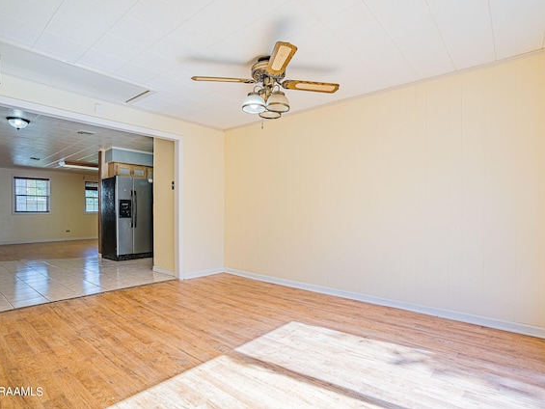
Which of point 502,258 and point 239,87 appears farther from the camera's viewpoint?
point 239,87

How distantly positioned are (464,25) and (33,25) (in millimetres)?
3495

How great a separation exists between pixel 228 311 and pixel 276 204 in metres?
1.95

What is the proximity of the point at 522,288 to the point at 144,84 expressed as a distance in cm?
454

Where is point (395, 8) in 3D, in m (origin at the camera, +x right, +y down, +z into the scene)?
(0.91, -1.45, 2.29)

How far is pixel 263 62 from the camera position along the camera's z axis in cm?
289

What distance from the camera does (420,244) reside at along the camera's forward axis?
11.6ft

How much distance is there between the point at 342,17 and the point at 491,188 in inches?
86.4

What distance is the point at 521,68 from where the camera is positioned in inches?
116

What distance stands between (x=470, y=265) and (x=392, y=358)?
1.47 m

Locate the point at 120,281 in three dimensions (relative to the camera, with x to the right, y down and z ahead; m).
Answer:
(-2.46, 1.24, 4.95)

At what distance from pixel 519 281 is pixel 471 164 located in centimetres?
120

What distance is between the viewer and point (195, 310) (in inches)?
141

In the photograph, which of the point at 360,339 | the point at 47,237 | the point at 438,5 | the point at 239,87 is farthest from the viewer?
the point at 47,237

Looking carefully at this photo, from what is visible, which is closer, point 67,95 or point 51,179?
point 67,95

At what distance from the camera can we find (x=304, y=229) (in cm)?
461

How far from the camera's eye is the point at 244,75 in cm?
345

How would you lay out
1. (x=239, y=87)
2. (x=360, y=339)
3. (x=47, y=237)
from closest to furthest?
1. (x=360, y=339)
2. (x=239, y=87)
3. (x=47, y=237)

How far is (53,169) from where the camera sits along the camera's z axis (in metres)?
10.8

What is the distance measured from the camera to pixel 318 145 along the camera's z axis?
4.44 meters

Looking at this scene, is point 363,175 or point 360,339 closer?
point 360,339

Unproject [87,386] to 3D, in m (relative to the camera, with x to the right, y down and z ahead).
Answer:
(-1.21, 1.19, 2.01)

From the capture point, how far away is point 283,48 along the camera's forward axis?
7.53ft
